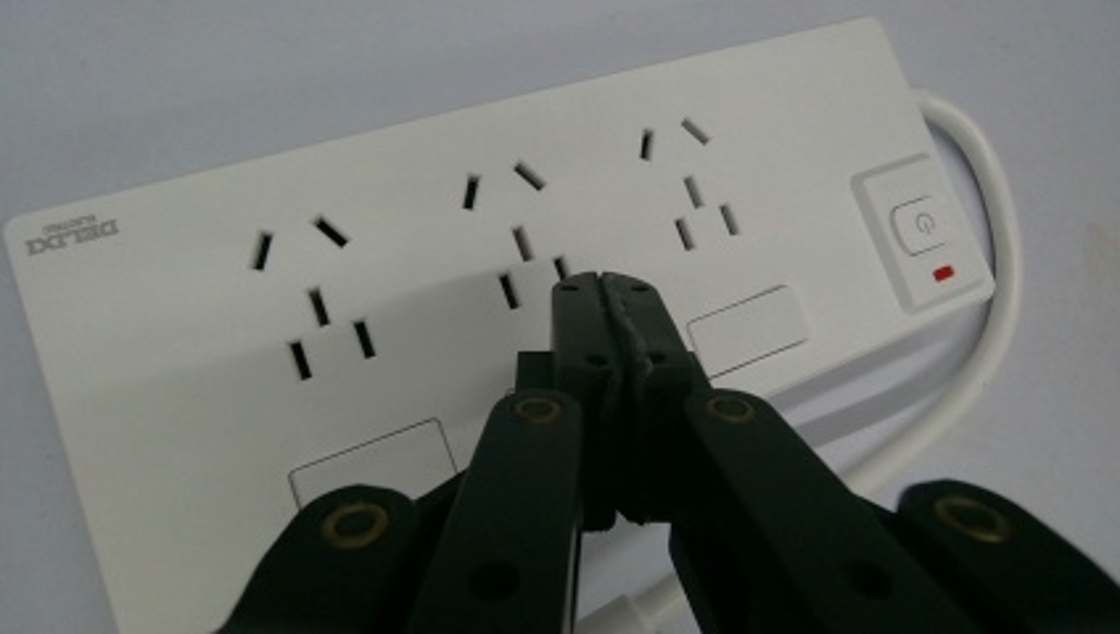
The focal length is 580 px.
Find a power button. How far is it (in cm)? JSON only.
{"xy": [923, 231], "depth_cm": 14.8}
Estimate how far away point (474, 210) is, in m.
0.12
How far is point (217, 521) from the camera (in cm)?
10.5
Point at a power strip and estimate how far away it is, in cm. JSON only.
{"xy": [286, 302], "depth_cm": 11.4}
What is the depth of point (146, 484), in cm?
10.4
